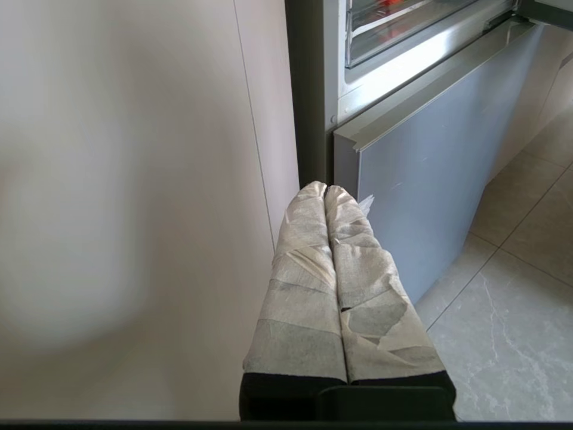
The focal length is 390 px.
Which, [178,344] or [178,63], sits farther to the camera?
[178,344]

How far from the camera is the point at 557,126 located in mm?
1811

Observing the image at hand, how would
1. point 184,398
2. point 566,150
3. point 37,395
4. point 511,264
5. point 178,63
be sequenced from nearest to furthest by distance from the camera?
point 178,63 → point 37,395 → point 184,398 → point 511,264 → point 566,150

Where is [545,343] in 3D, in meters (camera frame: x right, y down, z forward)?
(0.764, 0.378, 1.127)

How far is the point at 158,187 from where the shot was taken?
41.6 centimetres

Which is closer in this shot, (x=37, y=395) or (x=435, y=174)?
(x=37, y=395)

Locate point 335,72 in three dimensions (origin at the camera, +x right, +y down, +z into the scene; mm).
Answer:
(64, -185, 506)

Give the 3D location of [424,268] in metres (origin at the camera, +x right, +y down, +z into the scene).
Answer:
(0.377, 0.145, 1.053)

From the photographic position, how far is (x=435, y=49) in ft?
2.134

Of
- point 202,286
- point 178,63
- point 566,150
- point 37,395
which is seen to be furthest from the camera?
point 566,150

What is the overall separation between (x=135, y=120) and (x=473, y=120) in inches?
25.81

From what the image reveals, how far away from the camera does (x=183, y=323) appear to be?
567 mm

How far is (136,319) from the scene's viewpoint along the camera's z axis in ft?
1.618

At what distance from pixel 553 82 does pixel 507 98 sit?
30.80 inches

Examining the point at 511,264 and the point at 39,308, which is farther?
the point at 511,264

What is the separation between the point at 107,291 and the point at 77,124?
198mm

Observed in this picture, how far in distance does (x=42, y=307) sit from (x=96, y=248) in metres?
0.078

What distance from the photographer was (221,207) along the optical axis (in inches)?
19.78

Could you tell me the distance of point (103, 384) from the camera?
0.507m

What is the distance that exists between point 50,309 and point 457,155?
0.744 meters

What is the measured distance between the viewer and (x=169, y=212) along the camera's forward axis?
444mm

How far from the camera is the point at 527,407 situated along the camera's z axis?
101.0 cm

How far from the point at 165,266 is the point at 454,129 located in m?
0.555
